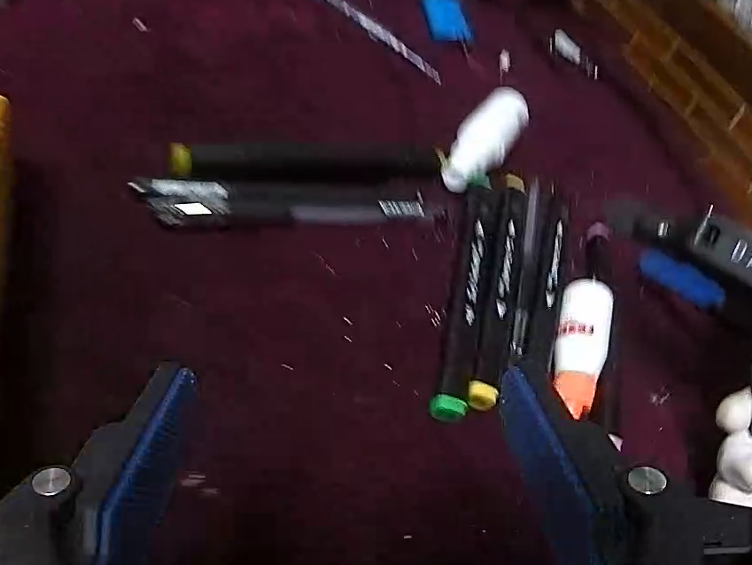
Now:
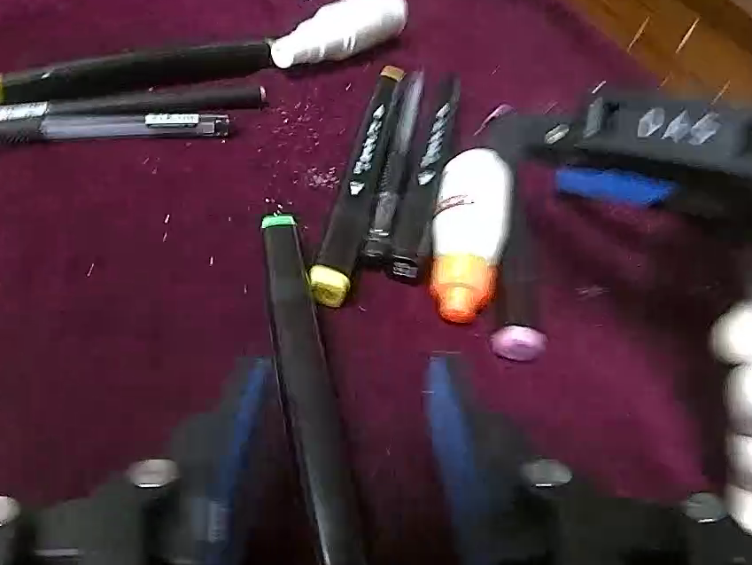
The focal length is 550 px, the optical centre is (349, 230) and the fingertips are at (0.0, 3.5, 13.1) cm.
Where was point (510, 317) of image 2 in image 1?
[606, 426]
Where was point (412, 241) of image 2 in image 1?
[541, 359]
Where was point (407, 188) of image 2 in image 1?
[536, 307]
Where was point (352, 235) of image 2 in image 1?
[500, 356]
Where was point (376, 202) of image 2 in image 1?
[513, 320]
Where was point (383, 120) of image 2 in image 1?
[514, 238]
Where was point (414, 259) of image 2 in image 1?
[542, 374]
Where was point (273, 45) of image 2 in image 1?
[442, 163]
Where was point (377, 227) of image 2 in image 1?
[514, 343]
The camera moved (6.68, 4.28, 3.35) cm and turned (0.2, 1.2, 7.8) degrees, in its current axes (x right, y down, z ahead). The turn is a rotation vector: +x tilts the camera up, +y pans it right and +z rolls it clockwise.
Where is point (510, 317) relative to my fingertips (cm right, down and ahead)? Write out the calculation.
Match in image 1: (606, 426)
Lens distortion: too large to triangulate
Estimated depth ≈ 18.4 cm
Right of the camera ≈ 5.6 cm
Down from the camera ≈ 3.1 cm
From the fingertips = (right, down, depth) - fingertips = (5.6, 3.1, 18.4) - (0.0, 3.5, 13.1) = (5.6, -0.4, 5.3) cm
Would closing now pinch that exact spot? no
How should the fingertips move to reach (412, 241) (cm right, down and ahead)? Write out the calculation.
Match in image 1: (541, 359)
Lens distortion: too large to triangulate
Estimated depth ≈ 19.9 cm
Right of the camera = (x - centre x) · depth / focal length = (412 - 349) · 19.9 / 550 = 2.3 cm
Down from the camera = (y - centre y) · depth / focal length = (241 - 230) · 19.9 / 550 = 0.4 cm
From the fingertips = (right, down, depth) - fingertips = (2.3, 0.4, 19.9) - (0.0, 3.5, 13.1) = (2.3, -3.1, 6.8) cm
Would closing now pinch that exact spot? no
